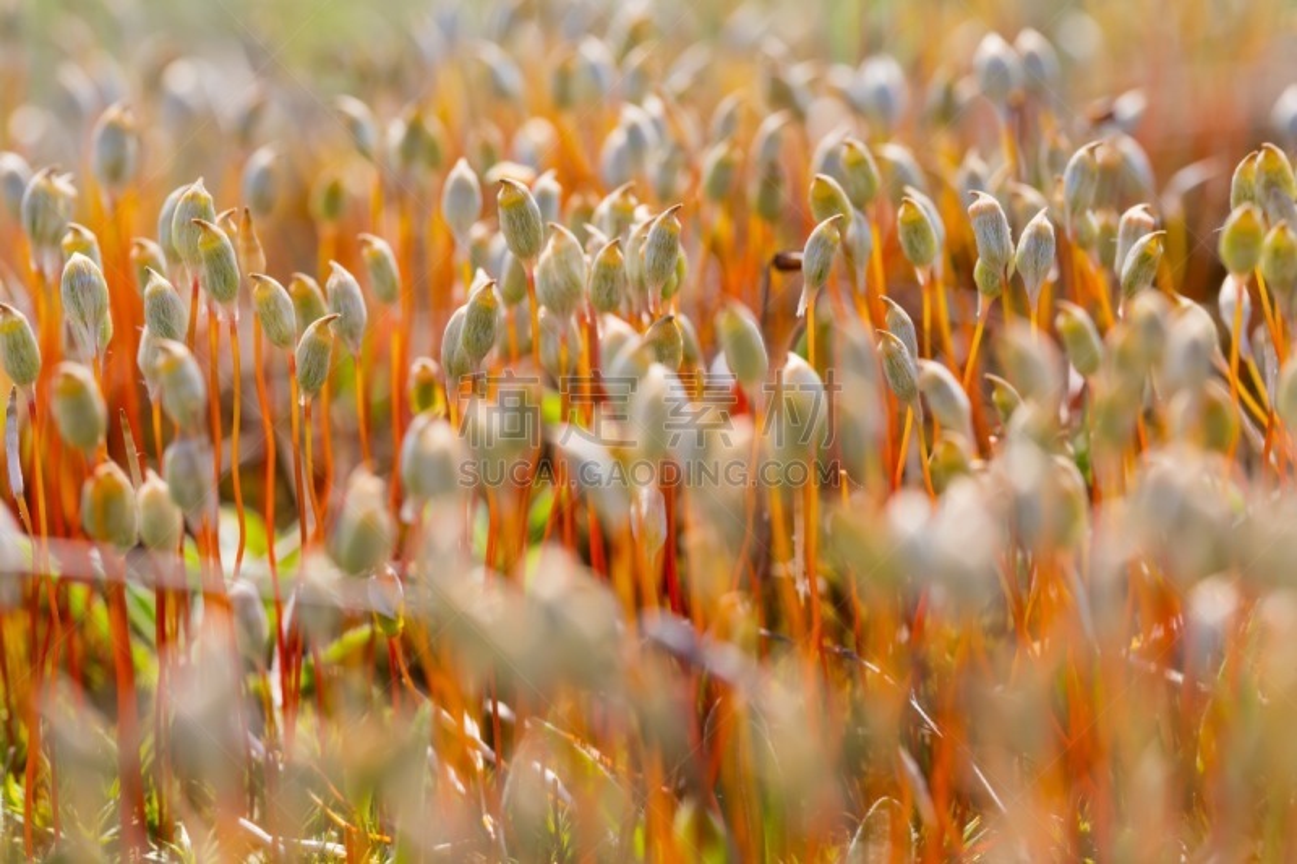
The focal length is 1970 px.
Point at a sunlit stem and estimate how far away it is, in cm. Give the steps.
Location: (234, 443)
Edges: (234, 316), (237, 576)
Size in pixels = sqrt((237 - 234)^2 + (576 - 316)^2) = 260 px
Physical size: about 2.1 cm
Distance from the camera = focal length * physical size / size in pixels = 1970 * 2.1 / 260 = 15.9 cm
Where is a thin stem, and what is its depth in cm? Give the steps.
Location: (269, 500)
Edges: (253, 318), (282, 691)
Size in pixels = sqrt((282 - 253)^2 + (691 - 318)^2) = 374 px
Physical size: about 3.1 cm
Distance from the camera = focal length * physical size / size in pixels = 1970 * 3.1 / 374 = 16.3 cm
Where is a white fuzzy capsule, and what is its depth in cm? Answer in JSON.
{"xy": [362, 526], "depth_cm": 13.4}
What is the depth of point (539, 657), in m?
0.126
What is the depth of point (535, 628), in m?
0.126
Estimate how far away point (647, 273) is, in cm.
16.1
